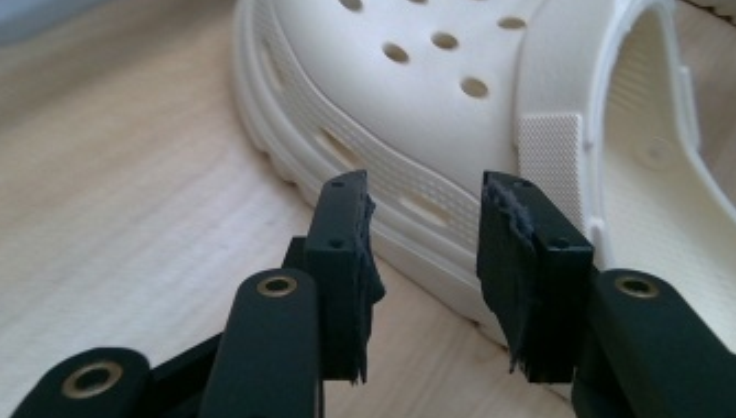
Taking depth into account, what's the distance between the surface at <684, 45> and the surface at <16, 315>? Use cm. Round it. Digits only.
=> 37
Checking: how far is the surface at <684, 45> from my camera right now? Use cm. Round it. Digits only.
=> 30
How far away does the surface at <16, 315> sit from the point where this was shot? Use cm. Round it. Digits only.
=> 15
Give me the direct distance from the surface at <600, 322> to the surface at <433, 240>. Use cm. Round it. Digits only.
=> 10
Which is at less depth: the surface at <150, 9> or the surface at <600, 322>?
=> surface at <600, 322>
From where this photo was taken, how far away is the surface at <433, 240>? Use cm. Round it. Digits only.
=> 17
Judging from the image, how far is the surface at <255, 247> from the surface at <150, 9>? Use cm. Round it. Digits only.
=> 12
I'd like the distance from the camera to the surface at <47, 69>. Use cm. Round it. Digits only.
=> 18
